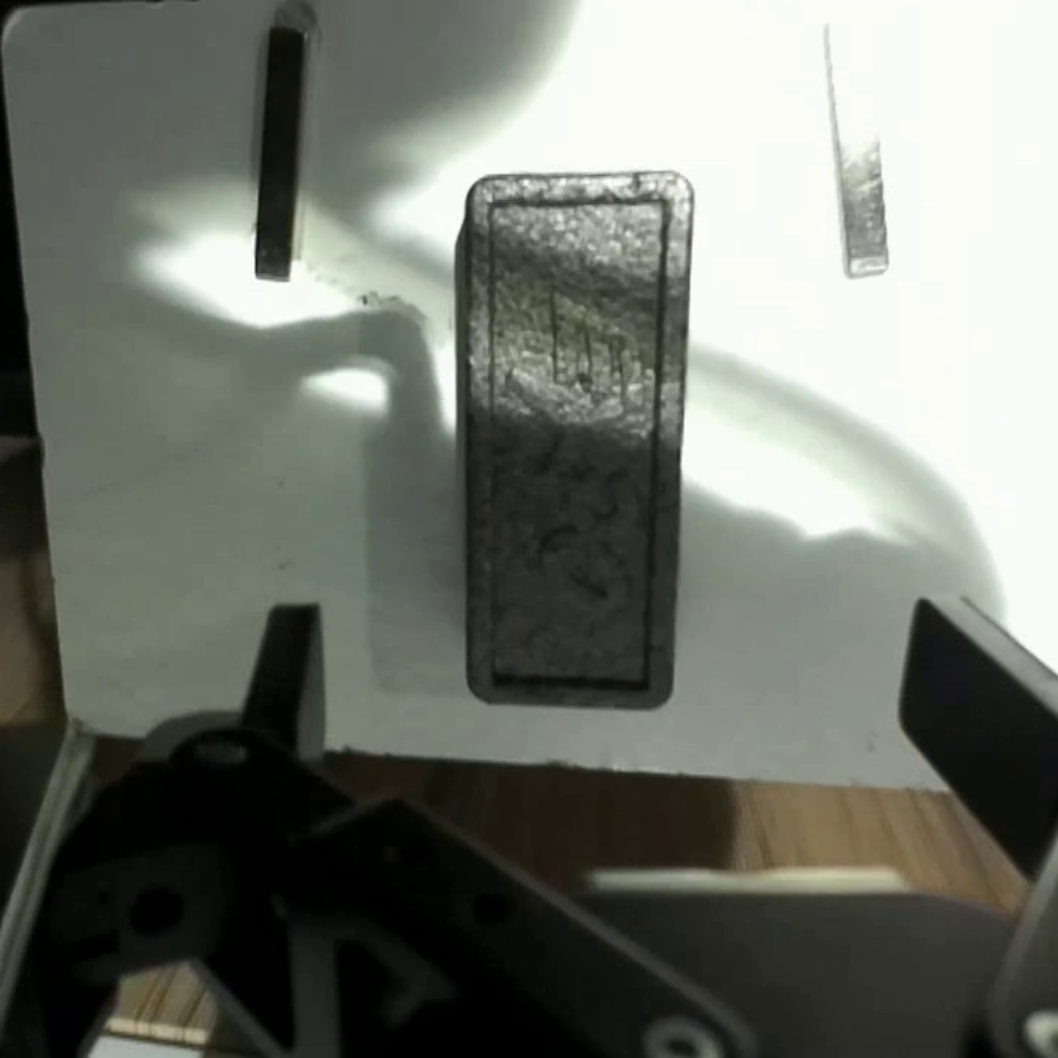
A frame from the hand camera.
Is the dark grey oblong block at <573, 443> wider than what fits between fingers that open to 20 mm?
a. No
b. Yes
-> b.
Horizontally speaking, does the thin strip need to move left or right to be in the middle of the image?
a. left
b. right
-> b.
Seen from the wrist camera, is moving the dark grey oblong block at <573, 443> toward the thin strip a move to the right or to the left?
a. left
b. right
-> a.
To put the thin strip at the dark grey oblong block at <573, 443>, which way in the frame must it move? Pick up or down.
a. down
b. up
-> a.
